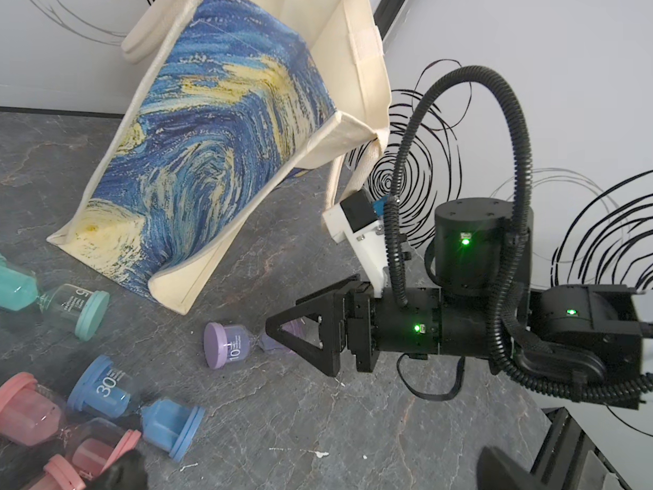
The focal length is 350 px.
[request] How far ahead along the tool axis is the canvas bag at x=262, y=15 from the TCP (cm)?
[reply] 20 cm
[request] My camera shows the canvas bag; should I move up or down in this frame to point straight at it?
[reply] up
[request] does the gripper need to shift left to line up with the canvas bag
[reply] yes
